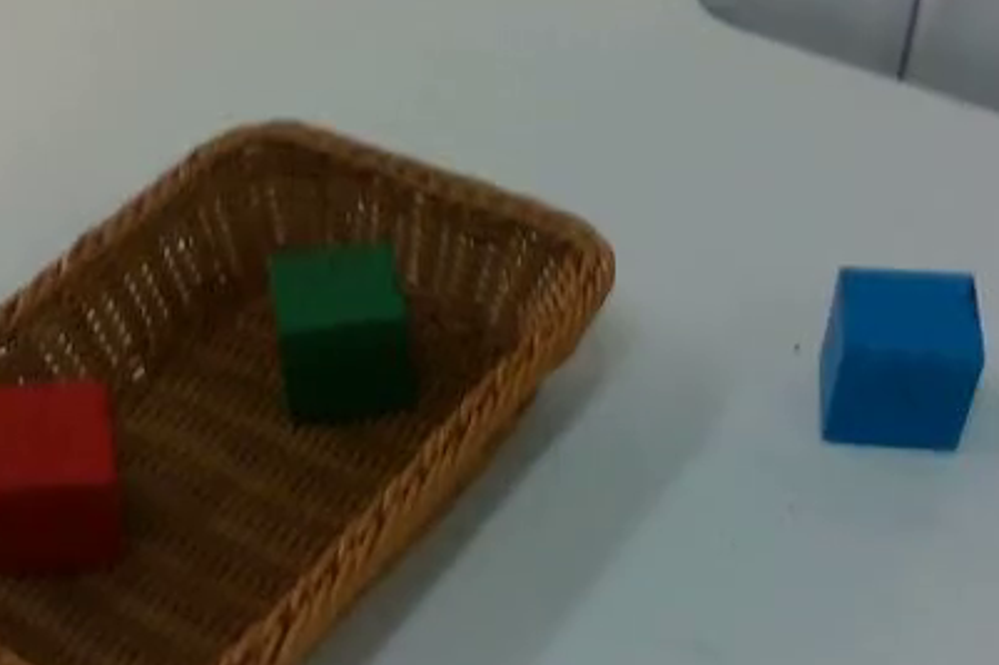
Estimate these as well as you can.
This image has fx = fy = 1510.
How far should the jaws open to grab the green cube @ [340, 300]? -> 1.9 in
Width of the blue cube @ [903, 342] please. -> 2.3 in
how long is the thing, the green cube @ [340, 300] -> 2.7 in
